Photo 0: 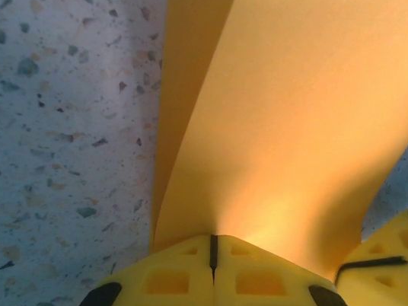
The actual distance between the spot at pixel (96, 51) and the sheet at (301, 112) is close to 2.5 inches.
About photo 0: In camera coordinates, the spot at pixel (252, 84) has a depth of 3.2 inches.
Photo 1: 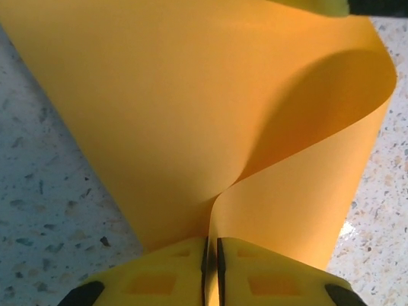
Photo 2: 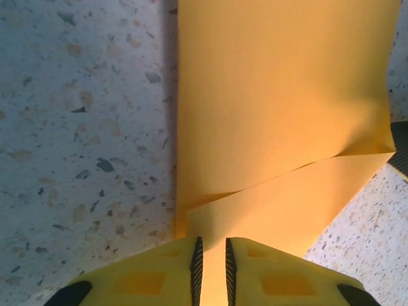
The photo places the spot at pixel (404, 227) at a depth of 7.1 inches.
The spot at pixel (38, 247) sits 3.1 inches from the camera.
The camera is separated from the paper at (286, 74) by 3.7 inches.
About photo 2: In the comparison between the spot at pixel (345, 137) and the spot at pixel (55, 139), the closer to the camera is the spot at pixel (55, 139).
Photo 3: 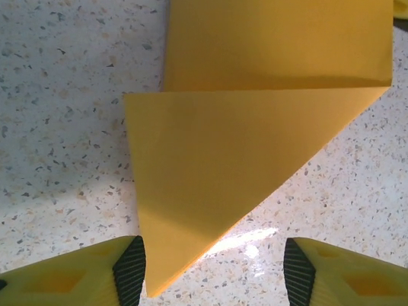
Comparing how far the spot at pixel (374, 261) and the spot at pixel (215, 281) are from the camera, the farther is the spot at pixel (215, 281).
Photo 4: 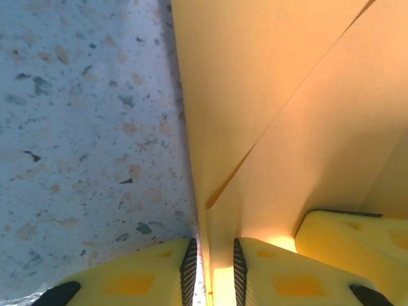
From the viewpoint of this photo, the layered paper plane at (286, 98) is 3.1 inches away.
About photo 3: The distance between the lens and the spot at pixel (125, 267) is 3.0 inches.
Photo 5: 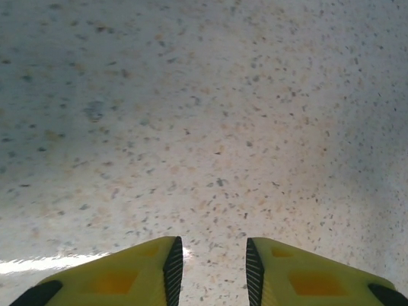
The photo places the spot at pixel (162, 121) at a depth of 5.3 inches.
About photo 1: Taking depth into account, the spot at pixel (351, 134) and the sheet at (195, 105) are 2.4 inches apart.
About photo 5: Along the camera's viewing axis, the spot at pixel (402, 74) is 8.7 inches out.
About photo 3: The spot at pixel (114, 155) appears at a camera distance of 5.7 inches.
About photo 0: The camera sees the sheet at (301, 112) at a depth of 3.7 inches.
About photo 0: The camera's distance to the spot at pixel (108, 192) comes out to 2.9 inches.
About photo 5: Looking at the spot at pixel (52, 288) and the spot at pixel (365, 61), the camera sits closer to the spot at pixel (52, 288).
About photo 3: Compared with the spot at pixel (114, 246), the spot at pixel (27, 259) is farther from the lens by 2.2 inches.
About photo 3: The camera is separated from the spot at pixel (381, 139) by 7.9 inches.
